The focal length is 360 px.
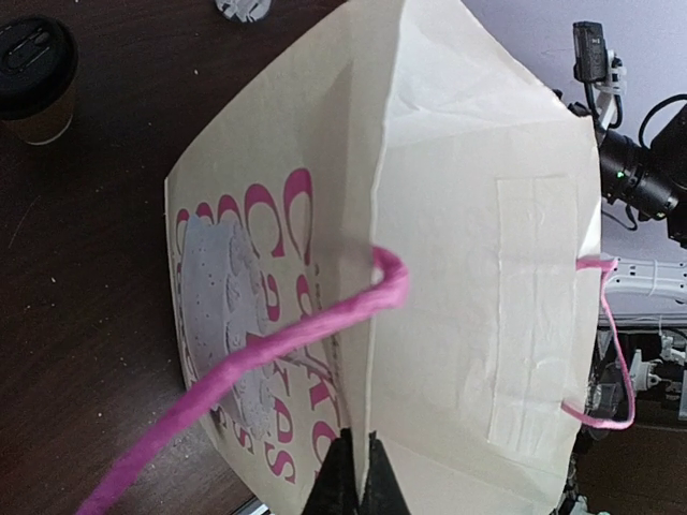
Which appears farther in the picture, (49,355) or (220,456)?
(220,456)

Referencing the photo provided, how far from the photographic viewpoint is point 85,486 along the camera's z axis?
22.9cm

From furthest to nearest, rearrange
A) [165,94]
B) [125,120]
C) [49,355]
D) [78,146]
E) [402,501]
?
[165,94], [125,120], [78,146], [49,355], [402,501]

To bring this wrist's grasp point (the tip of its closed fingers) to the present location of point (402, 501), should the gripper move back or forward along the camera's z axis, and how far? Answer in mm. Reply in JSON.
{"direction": "back", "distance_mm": 32}

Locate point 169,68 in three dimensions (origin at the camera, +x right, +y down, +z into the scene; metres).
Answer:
(-0.193, -0.209, 0.304)

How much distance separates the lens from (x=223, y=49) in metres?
0.338

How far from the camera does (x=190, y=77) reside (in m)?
0.317

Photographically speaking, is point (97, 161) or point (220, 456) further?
point (220, 456)

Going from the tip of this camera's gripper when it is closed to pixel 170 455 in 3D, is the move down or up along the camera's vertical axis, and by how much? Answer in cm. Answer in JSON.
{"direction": "down", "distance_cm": 12.6}

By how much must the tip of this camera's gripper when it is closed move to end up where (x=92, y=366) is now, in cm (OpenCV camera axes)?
(-23.0, 3.4, 15.9)

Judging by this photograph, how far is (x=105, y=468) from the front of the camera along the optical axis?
0.801ft

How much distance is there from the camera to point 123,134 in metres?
0.280

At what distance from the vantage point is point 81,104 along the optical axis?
25.4 centimetres

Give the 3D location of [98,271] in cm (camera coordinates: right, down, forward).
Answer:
(-22.5, 0.4, 26.4)

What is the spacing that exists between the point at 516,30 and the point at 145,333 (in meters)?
0.764

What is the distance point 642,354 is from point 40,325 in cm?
167.6

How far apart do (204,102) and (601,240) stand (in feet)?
2.547

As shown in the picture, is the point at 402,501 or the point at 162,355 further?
the point at 162,355

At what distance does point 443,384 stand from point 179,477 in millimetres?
274

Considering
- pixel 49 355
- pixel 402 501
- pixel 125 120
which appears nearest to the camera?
pixel 402 501

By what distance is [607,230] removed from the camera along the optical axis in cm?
63.7

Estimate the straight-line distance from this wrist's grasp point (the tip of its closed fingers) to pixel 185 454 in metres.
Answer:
0.284

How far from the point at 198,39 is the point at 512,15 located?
57.0 centimetres

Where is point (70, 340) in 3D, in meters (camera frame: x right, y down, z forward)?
(-0.247, 0.063, 0.243)

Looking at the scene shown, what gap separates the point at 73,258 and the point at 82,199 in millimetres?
54

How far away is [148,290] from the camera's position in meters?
0.289

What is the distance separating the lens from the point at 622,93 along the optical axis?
218 millimetres
